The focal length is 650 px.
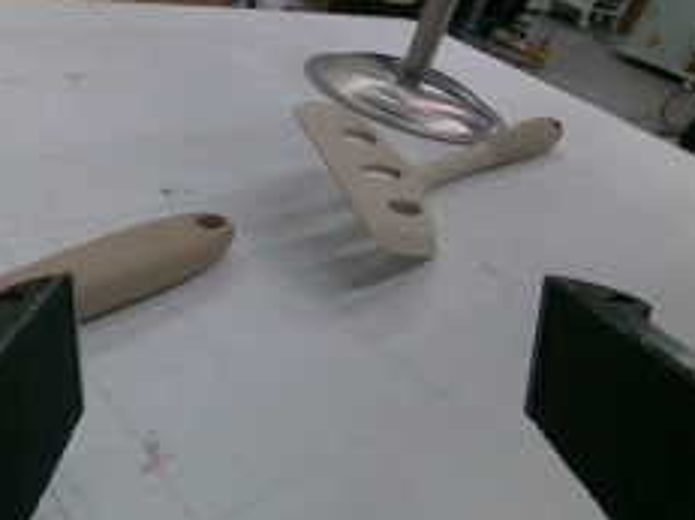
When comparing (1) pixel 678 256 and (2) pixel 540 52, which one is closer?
(1) pixel 678 256

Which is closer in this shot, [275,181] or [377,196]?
[377,196]

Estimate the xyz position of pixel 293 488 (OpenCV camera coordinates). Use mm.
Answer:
(-14, 59, 167)

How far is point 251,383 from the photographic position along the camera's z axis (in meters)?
0.193

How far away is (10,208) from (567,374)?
20.0cm

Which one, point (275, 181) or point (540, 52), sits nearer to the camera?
point (275, 181)

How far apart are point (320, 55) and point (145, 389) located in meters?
0.379

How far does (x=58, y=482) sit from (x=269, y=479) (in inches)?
2.09

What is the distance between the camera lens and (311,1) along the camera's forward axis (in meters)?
3.061

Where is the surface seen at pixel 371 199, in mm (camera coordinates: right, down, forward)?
(8, -22, 247)

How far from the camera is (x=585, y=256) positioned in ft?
1.183

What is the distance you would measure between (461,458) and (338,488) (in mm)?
45

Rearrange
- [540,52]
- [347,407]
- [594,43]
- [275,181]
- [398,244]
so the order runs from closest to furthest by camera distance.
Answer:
[347,407], [398,244], [275,181], [540,52], [594,43]

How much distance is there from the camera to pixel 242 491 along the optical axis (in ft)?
0.525

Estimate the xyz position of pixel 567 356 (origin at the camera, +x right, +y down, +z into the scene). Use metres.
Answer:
(0.032, 0.014, 0.102)

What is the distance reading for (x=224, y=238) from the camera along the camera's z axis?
231 millimetres

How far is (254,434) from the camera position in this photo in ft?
0.581

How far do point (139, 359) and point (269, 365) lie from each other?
4.1cm

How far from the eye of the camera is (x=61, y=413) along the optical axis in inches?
3.44

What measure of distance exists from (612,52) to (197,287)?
5.129 m

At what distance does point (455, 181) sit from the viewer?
15.42 inches

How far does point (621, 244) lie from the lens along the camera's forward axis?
1.285ft

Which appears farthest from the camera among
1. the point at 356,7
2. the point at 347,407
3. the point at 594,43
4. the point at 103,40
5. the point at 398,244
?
the point at 594,43
